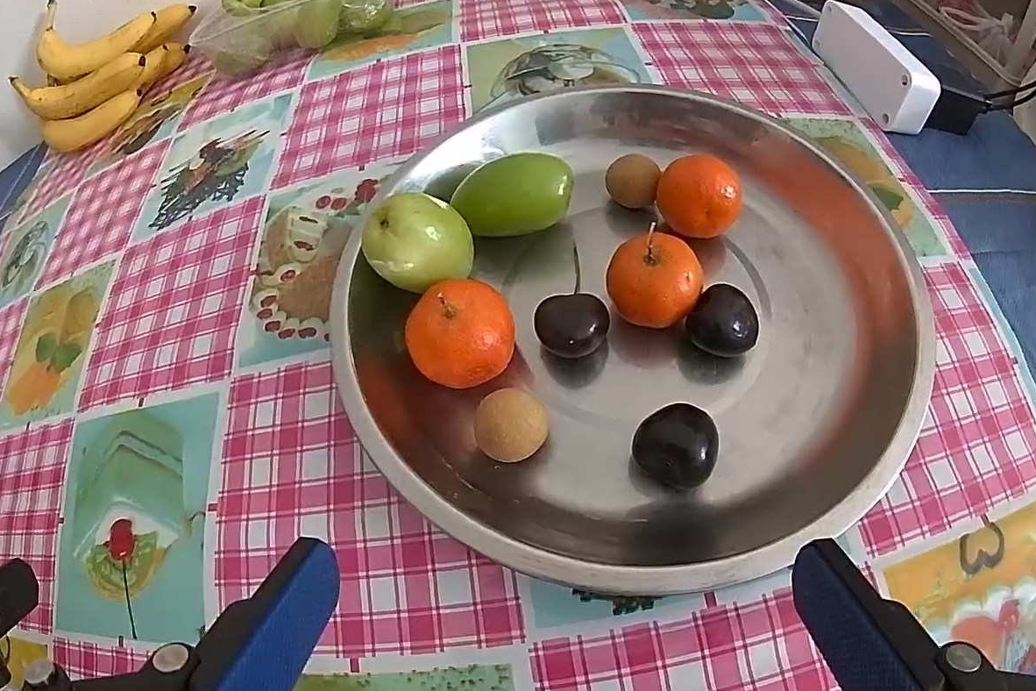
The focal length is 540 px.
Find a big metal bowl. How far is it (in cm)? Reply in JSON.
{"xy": [819, 413], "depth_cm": 19.0}
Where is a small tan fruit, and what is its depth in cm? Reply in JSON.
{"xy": [513, 421], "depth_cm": 17.7}
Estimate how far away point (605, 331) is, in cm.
19.8
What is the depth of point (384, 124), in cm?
28.9
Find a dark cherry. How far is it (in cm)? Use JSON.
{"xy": [678, 441], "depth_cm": 16.9}
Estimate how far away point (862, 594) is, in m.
0.077
